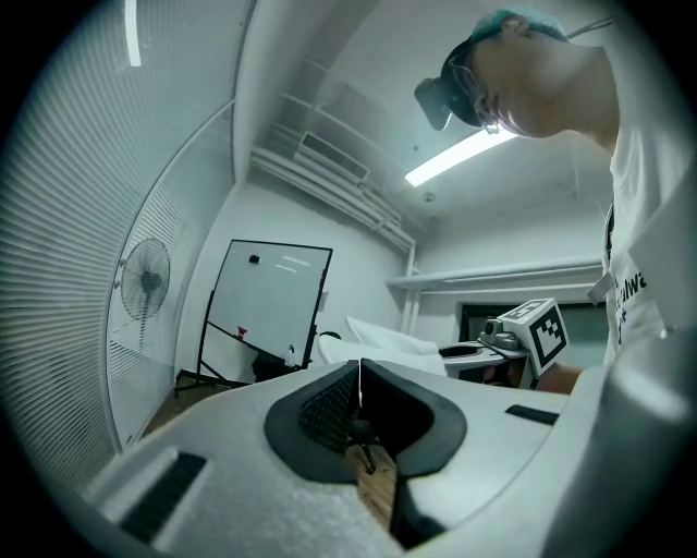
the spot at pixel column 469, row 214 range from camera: 232 centimetres
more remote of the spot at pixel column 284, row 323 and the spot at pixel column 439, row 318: The spot at pixel column 439, row 318
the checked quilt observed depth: Not in view
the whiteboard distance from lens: 120 centimetres
